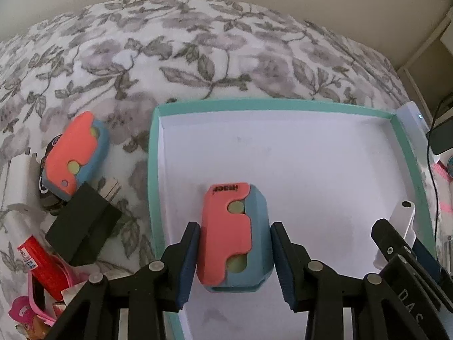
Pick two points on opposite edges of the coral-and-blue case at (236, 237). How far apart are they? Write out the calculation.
Actual size ≈ 3.9 cm
Opposite edges: (200, 237), (270, 237)
Size in the image = 270 − 200 = 70 px
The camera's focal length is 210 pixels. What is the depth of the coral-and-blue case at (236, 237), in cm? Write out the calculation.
Depth = focal length × actual size ÷ size in the image = 210 × 3.9 ÷ 70 = 11.7 cm
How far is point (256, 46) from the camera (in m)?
0.230
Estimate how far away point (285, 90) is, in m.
0.211
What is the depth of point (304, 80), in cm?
22.2
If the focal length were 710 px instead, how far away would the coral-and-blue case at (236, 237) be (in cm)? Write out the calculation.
Depth = focal length × actual size ÷ size in the image = 710 × 3.9 ÷ 70 = 39.6 cm
